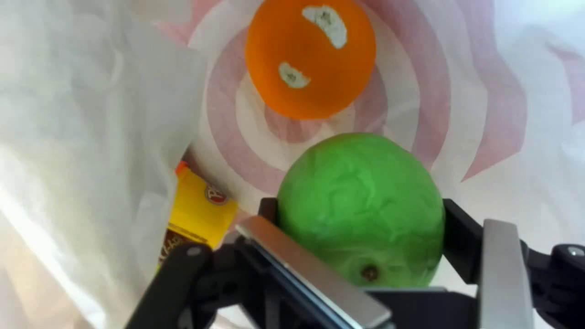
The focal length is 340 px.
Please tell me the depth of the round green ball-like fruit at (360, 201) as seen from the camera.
around 0.127 metres

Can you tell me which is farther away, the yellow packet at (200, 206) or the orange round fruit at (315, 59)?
the yellow packet

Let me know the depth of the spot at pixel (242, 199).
around 0.262 metres

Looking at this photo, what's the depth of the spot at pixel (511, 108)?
around 0.202 metres

